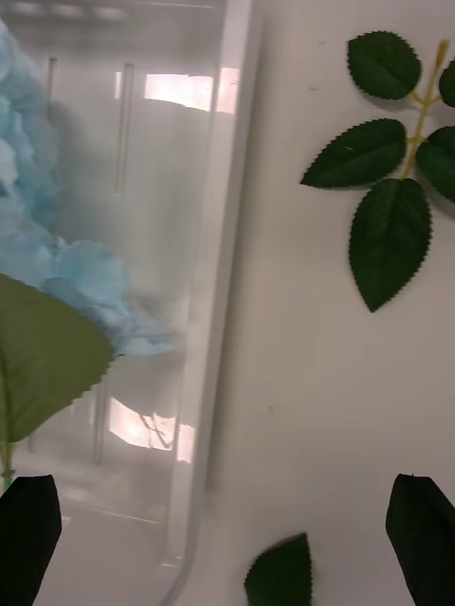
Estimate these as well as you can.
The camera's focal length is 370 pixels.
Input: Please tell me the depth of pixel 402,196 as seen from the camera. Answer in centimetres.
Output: 20.9
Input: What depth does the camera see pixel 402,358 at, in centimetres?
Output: 22.5
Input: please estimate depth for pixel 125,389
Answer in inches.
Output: 9.6
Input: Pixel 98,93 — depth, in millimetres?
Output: 218
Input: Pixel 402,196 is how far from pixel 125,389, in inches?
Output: 8.1
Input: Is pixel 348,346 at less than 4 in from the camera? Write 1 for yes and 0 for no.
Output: 0
